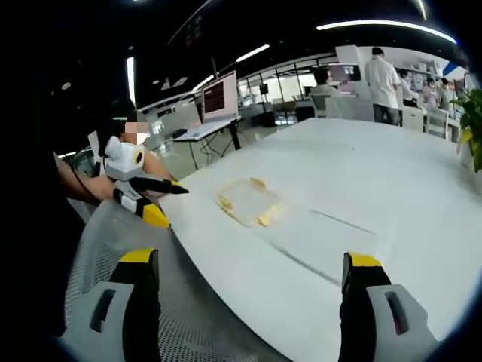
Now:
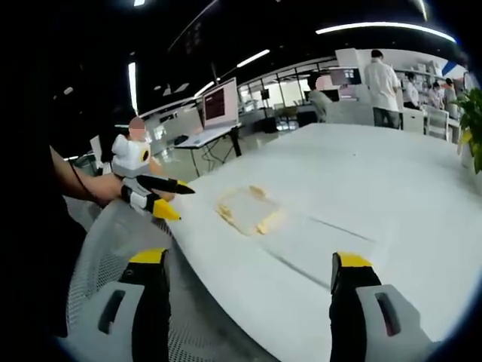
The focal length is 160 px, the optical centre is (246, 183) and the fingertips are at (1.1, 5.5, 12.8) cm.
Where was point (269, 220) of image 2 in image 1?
[271, 212]
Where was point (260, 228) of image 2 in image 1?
[261, 219]
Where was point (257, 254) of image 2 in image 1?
[259, 246]
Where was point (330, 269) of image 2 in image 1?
[340, 267]
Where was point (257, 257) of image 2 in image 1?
[259, 249]
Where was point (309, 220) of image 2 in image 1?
[311, 212]
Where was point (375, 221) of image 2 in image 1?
[377, 215]
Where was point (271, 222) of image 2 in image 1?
[273, 213]
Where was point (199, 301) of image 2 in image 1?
[199, 294]
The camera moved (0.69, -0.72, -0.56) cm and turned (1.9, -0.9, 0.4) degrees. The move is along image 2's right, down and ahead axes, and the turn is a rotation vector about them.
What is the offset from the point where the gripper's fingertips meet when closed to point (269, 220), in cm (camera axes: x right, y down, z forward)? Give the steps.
In image 1: (271, 212)
Lens distortion: small
Corrected for the turn = (271, 212) rotated by (-1.9, 0.9, -0.4) degrees = (274, 217)
Shift in x = 274 − 269 = 5 px, too small to triangulate
Depth by eye ≈ 31.1 cm
Right of the camera ≈ 4.6 cm
Down from the camera ≈ 7.4 cm
Offset = (right, down, depth) − fingertips = (4.6, 7.4, 31.1) − (1.1, 5.5, 12.8) = (3.5, 1.9, 18.3) cm
Is that point where the fingertips would close? no
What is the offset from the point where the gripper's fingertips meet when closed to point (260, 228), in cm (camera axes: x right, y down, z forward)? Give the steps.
In image 1: (261, 219)
Lens distortion: small
Corrected for the turn = (261, 219) rotated by (-1.9, 0.9, -0.4) degrees = (264, 225)
Shift in x = 264 − 260 = 4 px, too small to triangulate
Depth by eye ≈ 29.7 cm
Right of the camera ≈ 2.5 cm
Down from the camera ≈ 8.5 cm
Offset = (right, down, depth) − fingertips = (2.5, 8.5, 29.7) − (1.1, 5.5, 12.8) = (1.4, 3.0, 16.9) cm
Is that point where the fingertips would close? no
